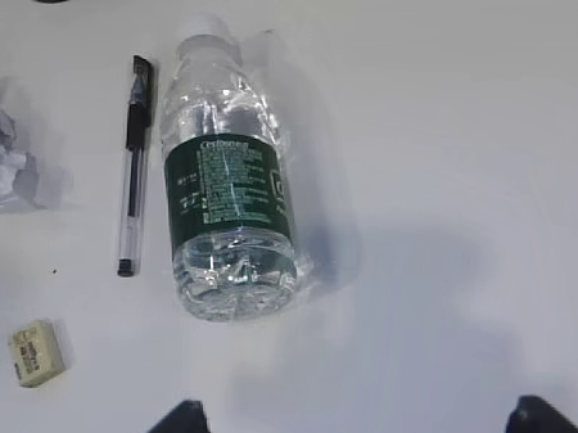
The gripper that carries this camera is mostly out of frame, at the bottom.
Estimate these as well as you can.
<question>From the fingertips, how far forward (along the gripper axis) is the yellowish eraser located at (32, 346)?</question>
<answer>21.3 cm ahead.</answer>
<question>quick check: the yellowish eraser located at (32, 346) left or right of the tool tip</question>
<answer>Left, that's it.</answer>
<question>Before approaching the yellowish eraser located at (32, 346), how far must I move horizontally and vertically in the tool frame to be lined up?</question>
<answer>Go 17.5 cm left and 10.5 cm down.</answer>
